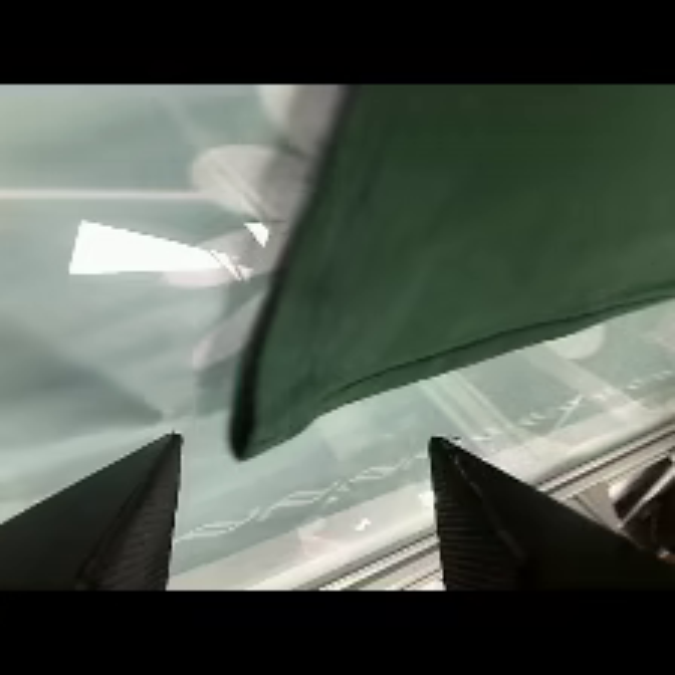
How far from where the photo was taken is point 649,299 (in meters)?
0.330

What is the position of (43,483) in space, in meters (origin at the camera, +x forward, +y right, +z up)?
(0.169, -0.063, -0.031)

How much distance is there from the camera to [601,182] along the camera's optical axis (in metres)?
0.233

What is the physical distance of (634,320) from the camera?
1.105 feet

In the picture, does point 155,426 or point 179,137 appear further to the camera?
point 155,426

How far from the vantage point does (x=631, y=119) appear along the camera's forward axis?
21.8 cm

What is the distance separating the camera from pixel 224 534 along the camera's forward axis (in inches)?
9.32

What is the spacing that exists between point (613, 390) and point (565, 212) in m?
0.189

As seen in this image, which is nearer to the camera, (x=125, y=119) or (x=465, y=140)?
(x=125, y=119)

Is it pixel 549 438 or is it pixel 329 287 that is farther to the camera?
pixel 549 438

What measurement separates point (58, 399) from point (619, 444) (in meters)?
0.415

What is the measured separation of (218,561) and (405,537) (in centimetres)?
12.6

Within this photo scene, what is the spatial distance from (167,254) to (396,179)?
2.35 inches

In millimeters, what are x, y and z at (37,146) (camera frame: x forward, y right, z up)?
(115, -44, 32)

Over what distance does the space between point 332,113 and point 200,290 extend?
0.153ft

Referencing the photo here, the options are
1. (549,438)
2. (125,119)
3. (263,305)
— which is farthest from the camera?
(549,438)

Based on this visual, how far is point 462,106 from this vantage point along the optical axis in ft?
0.556

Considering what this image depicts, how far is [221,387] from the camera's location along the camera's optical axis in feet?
0.606

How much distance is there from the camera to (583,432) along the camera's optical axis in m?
0.407

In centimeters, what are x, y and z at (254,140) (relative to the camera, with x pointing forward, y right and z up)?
(14.0, -1.2, 4.1)

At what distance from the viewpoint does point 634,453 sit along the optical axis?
20.01 inches

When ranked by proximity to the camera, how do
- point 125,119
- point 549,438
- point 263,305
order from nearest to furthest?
point 125,119, point 263,305, point 549,438

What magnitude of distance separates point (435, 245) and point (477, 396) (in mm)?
103
